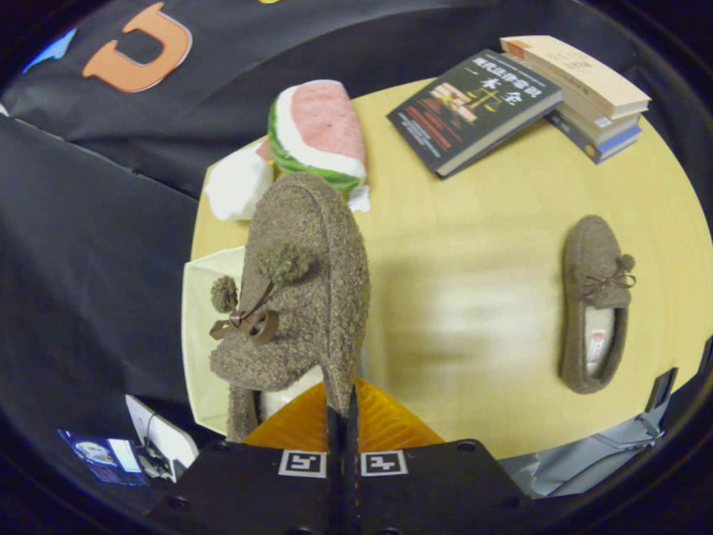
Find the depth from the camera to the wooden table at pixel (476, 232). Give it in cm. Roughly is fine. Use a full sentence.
Judging by eye, the wooden table at pixel (476, 232) is 35 cm from the camera.
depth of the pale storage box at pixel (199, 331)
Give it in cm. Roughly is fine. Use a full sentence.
The distance between the lens and the pale storage box at pixel (199, 331) is 31 cm.
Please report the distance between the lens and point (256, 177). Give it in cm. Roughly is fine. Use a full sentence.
Point (256, 177) has a depth from the camera of 45 cm.
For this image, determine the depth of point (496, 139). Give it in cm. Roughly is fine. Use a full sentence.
The distance from the camera to point (496, 139) is 31 cm.
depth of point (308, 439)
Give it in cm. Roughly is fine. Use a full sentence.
The depth of point (308, 439) is 8 cm.
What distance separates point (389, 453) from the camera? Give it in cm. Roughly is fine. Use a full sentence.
The camera's distance to point (389, 453) comes out to 6 cm.
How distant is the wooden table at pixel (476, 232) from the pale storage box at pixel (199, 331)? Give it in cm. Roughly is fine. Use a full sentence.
The distance of the pale storage box at pixel (199, 331) from the wooden table at pixel (476, 232) is about 41 cm.
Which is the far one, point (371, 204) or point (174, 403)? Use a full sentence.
Of the two, point (371, 204) and point (174, 403), the farther is point (174, 403).
